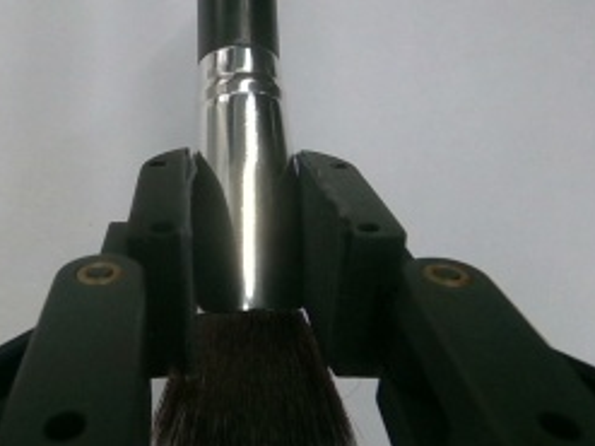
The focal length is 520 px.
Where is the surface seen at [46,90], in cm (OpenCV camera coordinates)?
(-7.9, -4.2, 15.6)

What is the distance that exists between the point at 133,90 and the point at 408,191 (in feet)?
0.315

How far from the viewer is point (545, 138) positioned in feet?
0.673

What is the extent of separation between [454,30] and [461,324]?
166 millimetres

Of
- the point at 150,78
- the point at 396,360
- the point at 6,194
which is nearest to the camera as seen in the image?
the point at 396,360

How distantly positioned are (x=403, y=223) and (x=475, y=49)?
0.077 m

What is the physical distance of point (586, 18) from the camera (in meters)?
0.227

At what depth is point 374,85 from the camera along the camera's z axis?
191 mm

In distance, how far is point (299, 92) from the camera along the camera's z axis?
181 millimetres

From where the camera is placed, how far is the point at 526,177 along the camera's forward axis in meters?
0.198

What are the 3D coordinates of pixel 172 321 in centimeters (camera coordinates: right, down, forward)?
(-1.9, 1.5, 7.5)

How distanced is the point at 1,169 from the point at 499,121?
0.557 feet

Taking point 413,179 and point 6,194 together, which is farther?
point 413,179

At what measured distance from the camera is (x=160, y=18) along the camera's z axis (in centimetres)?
17.4

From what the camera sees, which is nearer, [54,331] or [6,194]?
[54,331]

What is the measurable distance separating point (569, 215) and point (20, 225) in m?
0.183

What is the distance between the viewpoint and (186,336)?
0.075m

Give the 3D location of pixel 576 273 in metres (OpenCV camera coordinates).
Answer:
(0.093, 0.017, 0.192)

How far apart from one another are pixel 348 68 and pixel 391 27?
2.5 centimetres

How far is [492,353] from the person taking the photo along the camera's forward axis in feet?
0.210

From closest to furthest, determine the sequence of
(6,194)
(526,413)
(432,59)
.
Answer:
(526,413) → (6,194) → (432,59)

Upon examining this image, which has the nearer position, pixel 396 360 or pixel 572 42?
pixel 396 360

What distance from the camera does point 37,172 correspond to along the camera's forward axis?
148mm
